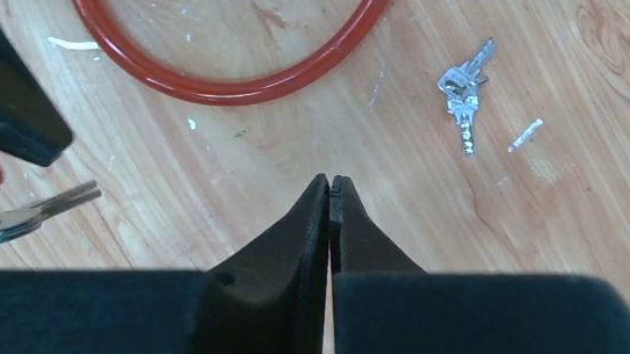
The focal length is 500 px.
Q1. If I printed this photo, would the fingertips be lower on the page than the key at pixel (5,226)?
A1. No.

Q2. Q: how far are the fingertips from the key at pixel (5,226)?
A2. 81 mm.

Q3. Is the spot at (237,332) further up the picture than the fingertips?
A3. No.

